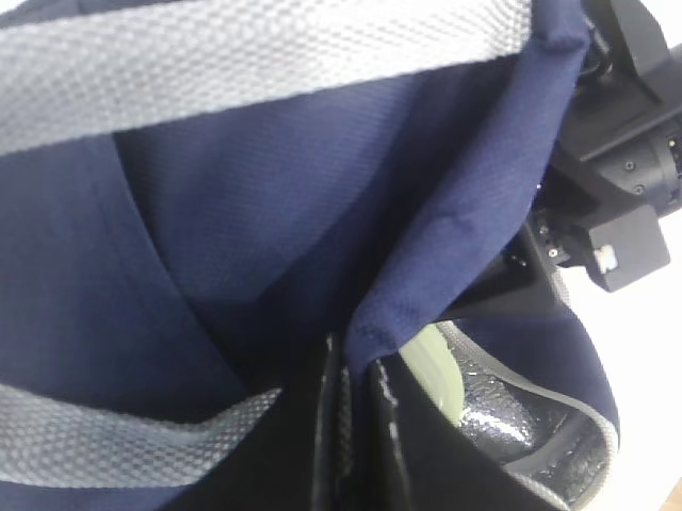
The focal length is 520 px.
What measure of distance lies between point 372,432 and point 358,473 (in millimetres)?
12

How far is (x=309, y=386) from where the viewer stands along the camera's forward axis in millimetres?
92

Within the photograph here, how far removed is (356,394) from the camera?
9.9 centimetres

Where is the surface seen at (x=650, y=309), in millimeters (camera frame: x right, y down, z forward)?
(241, 56, 412)

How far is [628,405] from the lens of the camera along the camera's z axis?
375 millimetres

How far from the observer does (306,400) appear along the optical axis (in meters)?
0.087

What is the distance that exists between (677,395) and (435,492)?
42.5 cm

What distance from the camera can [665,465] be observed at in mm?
376

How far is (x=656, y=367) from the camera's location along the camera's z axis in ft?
1.306

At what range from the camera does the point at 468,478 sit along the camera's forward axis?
67mm

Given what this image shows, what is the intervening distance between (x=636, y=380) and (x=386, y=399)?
1.215ft

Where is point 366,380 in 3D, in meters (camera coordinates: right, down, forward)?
(0.005, 0.026, 0.097)

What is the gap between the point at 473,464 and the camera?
0.070 m

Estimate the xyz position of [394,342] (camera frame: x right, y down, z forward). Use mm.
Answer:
(11, 21, 104)

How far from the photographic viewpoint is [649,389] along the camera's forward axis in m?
0.389
